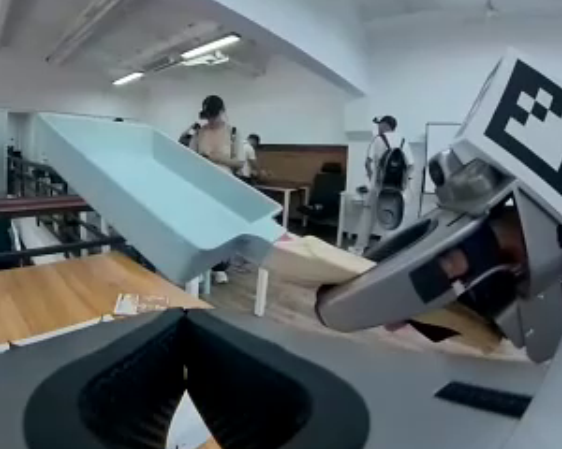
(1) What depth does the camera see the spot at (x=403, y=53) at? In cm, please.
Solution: 363.8 cm
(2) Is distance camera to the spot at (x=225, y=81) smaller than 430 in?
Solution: Yes
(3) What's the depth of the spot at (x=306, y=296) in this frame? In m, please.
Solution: 2.572 m
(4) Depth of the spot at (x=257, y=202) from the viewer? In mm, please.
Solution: 294 mm
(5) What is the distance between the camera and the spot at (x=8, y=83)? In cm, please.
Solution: 342.1 cm
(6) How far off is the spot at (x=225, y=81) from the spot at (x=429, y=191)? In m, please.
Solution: 4.043 m
